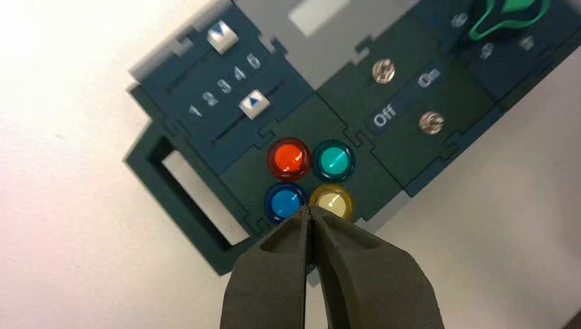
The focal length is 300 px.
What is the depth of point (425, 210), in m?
0.296
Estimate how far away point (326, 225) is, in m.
0.110
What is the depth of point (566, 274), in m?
0.294
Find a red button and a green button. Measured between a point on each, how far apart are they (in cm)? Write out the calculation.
Red button: pixel (289, 154), depth ≈ 21.7 cm
Green button: pixel (334, 157), depth ≈ 21.7 cm
Difference across the image ≈ 3.2 cm
Depth difference = 21.7 - 21.7 = 0.0 cm
Total distance = sqrt(difference across the image^2 + depth difference^2) = sqrt(3.2^2 + 0.0^2) = 3.2 cm
